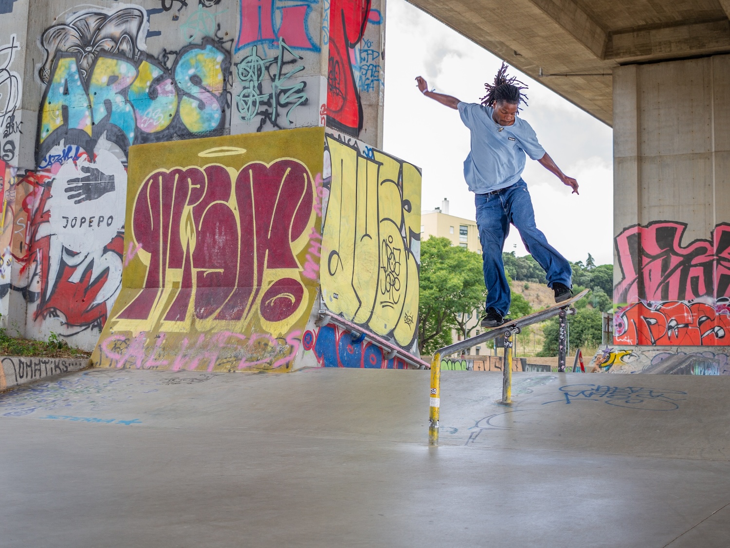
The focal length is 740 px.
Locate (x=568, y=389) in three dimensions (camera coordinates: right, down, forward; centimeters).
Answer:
(239, 136, 875)

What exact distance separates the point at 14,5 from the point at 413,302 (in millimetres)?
11313

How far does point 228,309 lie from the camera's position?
13.2 meters

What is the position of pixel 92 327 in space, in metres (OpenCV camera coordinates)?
(-5.66, 1.11, 15.45)

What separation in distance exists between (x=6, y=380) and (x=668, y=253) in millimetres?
19200

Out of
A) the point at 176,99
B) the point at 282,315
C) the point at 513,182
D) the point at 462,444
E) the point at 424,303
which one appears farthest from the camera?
the point at 424,303

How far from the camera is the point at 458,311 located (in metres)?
49.2

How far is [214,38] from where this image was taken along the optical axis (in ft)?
48.4

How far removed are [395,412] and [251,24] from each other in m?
8.75

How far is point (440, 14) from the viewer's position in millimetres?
23781

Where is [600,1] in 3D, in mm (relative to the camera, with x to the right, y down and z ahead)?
(7329, -8479, 23094)

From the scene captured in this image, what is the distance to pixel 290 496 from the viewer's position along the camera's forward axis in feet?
13.9

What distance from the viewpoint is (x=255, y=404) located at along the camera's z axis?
32.4ft

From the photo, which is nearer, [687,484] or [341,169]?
[687,484]

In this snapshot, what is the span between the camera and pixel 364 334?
1352 centimetres

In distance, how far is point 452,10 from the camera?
23.3 meters

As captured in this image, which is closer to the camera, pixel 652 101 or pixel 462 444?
pixel 462 444

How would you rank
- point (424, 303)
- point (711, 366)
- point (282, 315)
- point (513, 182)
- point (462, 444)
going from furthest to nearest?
1. point (424, 303)
2. point (711, 366)
3. point (282, 315)
4. point (513, 182)
5. point (462, 444)

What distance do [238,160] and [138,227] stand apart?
2698 mm

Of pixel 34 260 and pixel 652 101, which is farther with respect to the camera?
pixel 652 101

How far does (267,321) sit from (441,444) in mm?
6080

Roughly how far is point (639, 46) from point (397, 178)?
1397cm

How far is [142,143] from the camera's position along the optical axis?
1542 centimetres
